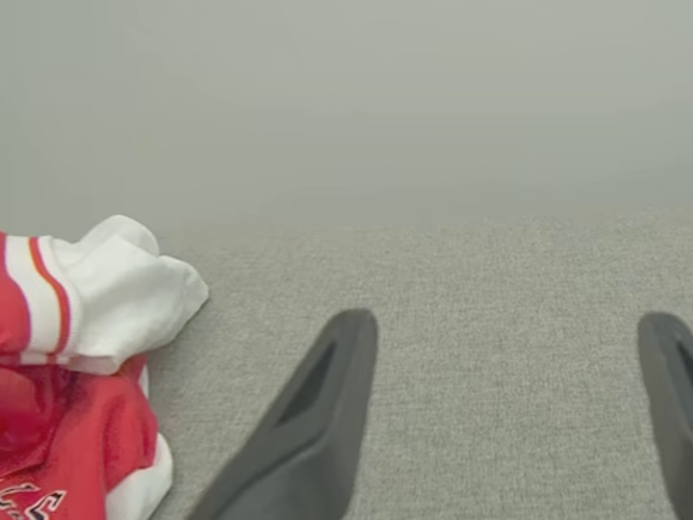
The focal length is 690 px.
Could you check which is nearer to the camera, the surface at (x=567, y=141) or the surface at (x=616, y=309)?
Answer: The surface at (x=616, y=309)
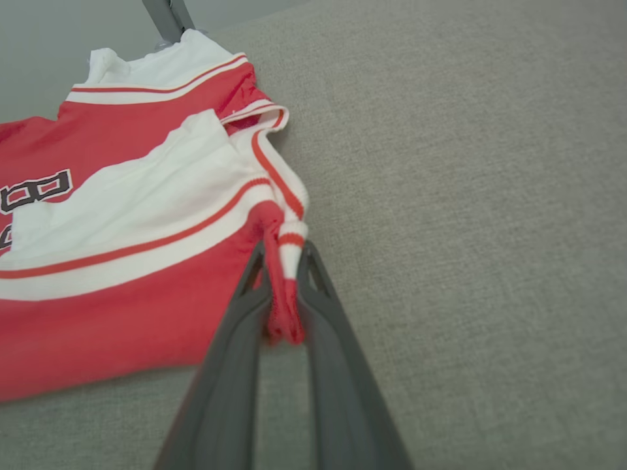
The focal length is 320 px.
Could you check which is nearer to the camera, the surface at (x=426, y=360) or the surface at (x=558, y=199)?
Answer: The surface at (x=426, y=360)
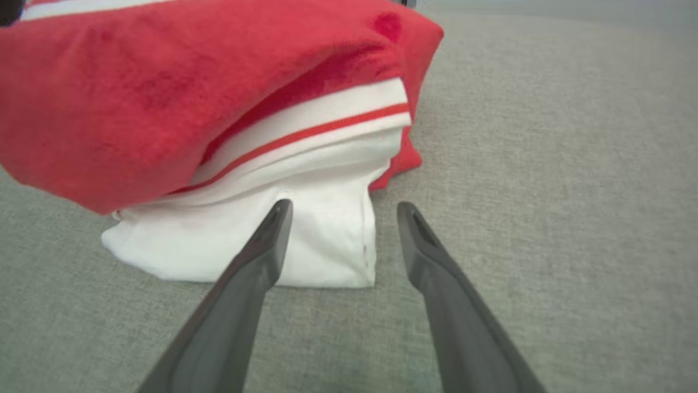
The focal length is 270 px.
Could you check which is nearer to the camera, the surface at (x=328, y=196) or the surface at (x=199, y=105)?
Answer: The surface at (x=199, y=105)
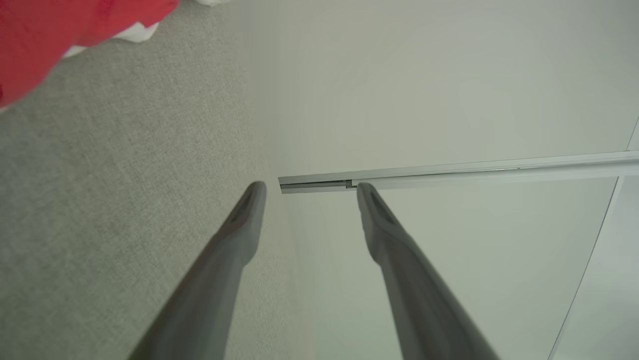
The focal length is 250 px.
Could you check which is nearer to the camera, the surface at (x=178, y=150) or the surface at (x=249, y=152)?
Answer: The surface at (x=178, y=150)
